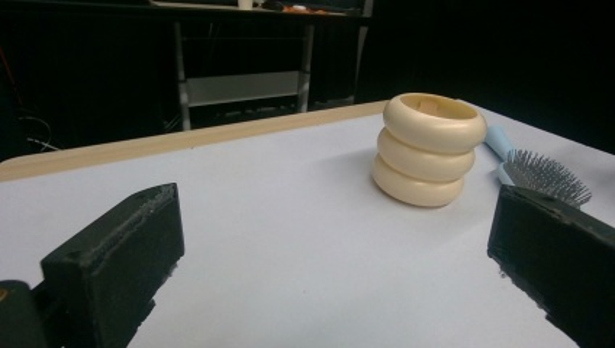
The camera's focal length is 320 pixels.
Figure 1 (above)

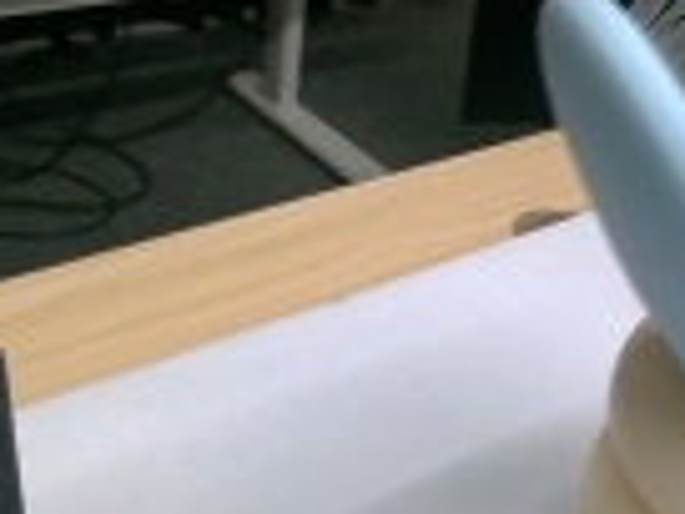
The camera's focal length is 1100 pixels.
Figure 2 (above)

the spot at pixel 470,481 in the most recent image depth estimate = 0.36 m
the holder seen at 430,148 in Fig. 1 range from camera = 0.30 m
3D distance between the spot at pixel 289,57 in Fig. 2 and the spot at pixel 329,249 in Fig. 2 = 1.46 m
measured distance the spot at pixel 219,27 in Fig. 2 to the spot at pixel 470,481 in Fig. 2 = 2.02 m
